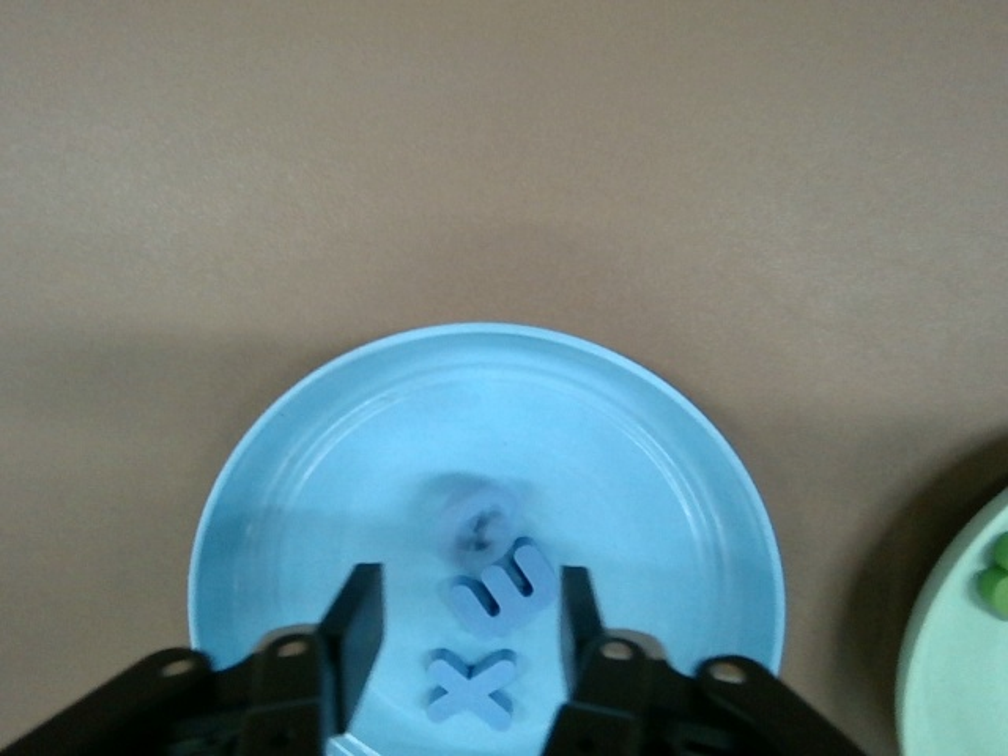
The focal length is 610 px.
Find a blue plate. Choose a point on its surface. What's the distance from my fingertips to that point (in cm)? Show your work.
Where the fingertips would meet: pixel (470, 615), depth ~ 16.4 cm
Blue plate: pixel (627, 484), depth ~ 21.3 cm
Ahead = object depth - fingertip depth = 21.3 - 16.4 = 4.9 cm
Right of the fingertips ~ 5.2 cm
Down from the fingertips ~ -2.8 cm
Distance = sqrt(ahead**2 + right**2 + down**2) = sqrt(4.9**2 + 5.2**2 + (-2.8)**2) = 7.7 cm
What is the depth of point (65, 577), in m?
0.230
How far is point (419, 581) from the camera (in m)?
0.220
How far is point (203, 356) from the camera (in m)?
0.220
